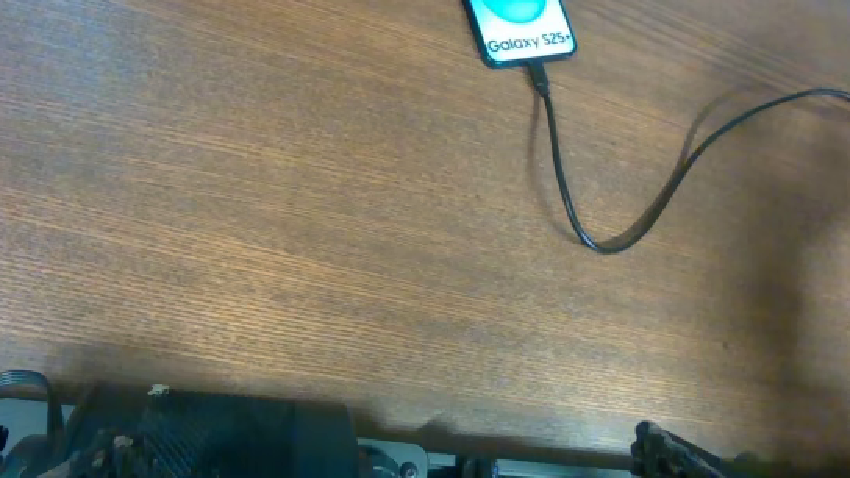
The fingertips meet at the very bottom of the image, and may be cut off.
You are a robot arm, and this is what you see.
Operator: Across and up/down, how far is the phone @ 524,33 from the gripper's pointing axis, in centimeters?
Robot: Right: 8.8 cm, then up: 7.1 cm
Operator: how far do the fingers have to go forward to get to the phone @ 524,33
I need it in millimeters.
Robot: 323 mm
